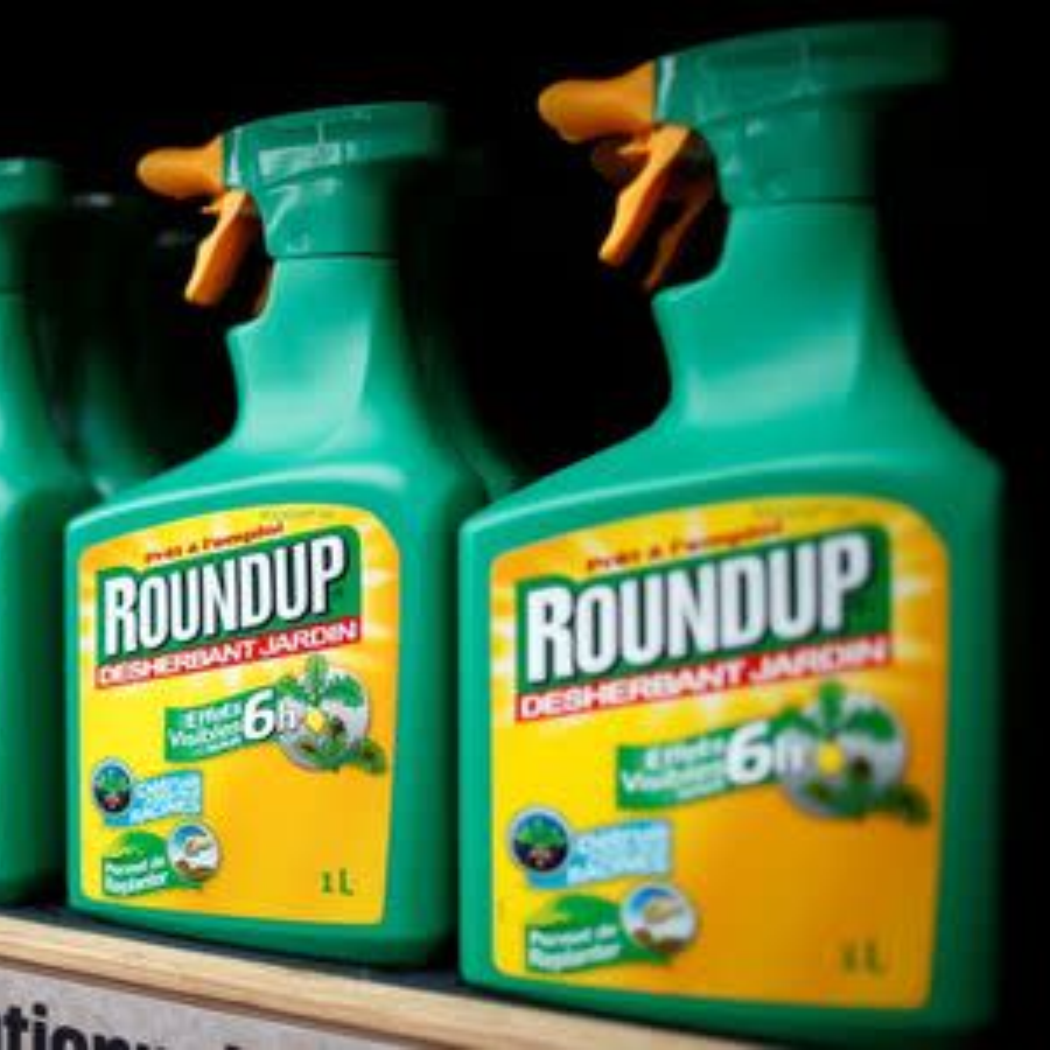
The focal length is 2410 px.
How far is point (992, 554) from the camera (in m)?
0.591
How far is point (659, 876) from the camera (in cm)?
63.2
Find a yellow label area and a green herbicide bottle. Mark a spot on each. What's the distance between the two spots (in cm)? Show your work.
Yellow label area: at (722, 754), depth ≈ 62.3 cm
Green herbicide bottle: at (278, 589), depth ≈ 70.4 cm
Offset across the image ≈ 12.1 cm
Depth offset = 70.4 − 62.3 = 8.1 cm
Distance = √(offset across the image² + depth offset²) = √(12.1² + 8.1²) = 14.6 cm
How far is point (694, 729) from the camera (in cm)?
62.8
